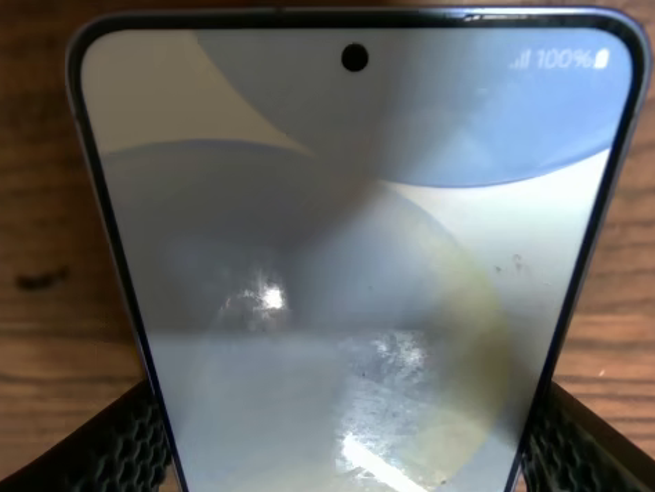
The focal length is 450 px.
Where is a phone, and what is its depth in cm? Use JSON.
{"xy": [355, 159], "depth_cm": 6.3}
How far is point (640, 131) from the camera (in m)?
0.069
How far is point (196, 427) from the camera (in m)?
0.091
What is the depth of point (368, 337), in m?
0.080
